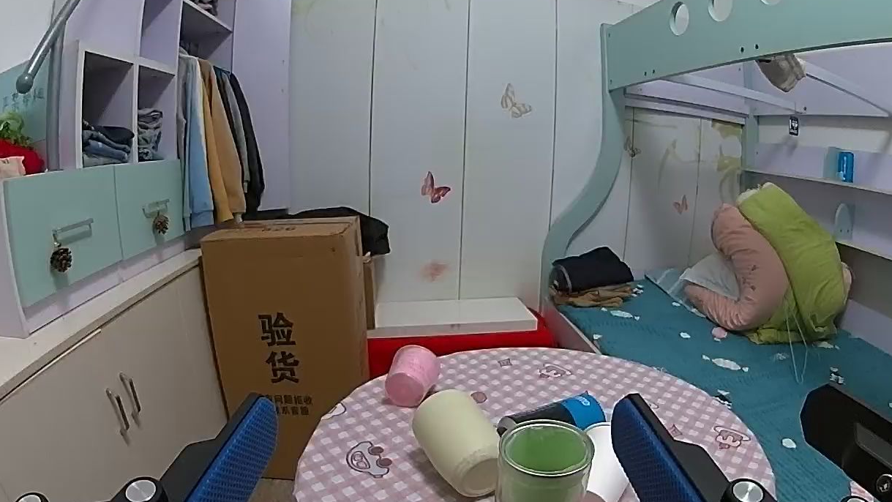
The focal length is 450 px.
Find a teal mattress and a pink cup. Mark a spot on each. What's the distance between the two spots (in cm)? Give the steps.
Teal mattress: at (773, 380), depth ~ 105.5 cm
Pink cup: at (413, 375), depth ~ 56.2 cm
Difference in the image plane ~ 104.7 cm
Depth difference = 105.5 - 56.2 = 49.3 cm
Total distance = sqrt(difference in the image plane**2 + depth difference**2) = sqrt(104.7**2 + 49.3**2) = 115.7 cm
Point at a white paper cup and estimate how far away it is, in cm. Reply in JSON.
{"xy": [605, 479], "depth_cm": 34.8}
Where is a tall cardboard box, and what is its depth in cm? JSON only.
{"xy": [287, 329], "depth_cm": 118.7}
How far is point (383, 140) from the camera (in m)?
1.762
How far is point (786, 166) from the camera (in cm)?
162.9
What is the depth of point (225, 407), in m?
1.250
